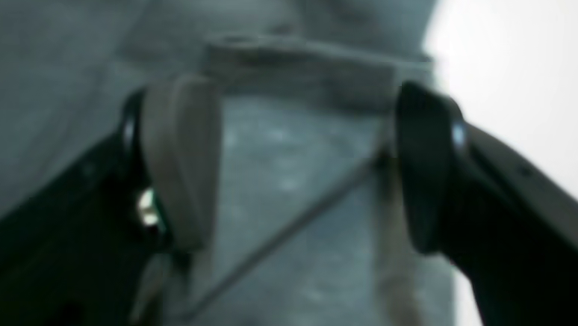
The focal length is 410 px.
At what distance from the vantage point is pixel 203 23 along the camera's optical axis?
4.96 inches

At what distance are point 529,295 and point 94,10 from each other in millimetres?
132

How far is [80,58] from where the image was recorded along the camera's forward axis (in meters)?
0.125

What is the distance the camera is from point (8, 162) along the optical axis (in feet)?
0.413

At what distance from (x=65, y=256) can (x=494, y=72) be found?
15.1 cm

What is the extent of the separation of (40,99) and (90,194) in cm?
6.9

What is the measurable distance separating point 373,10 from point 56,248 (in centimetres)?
10.7

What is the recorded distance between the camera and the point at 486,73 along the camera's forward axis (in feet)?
0.498

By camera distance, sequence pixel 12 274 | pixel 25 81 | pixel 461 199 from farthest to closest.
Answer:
1. pixel 25 81
2. pixel 461 199
3. pixel 12 274

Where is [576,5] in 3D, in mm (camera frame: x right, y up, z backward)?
(115, 63, -155)

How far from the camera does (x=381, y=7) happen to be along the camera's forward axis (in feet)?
0.414

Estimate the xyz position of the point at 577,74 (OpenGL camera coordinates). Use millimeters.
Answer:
(120, 37, -162)

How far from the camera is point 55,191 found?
0.247 ft

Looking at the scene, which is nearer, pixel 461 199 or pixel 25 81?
pixel 461 199

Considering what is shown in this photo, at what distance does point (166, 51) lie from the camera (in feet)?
0.415

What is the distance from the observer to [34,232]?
0.065m

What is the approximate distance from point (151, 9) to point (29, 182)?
0.064 meters

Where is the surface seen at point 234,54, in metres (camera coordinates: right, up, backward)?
(-0.017, 0.034, -0.126)

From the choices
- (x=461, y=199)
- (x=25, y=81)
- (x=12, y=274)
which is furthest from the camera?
(x=25, y=81)

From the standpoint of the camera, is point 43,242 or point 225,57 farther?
point 225,57

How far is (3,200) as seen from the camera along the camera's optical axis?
0.128 meters

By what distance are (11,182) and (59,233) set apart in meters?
0.077
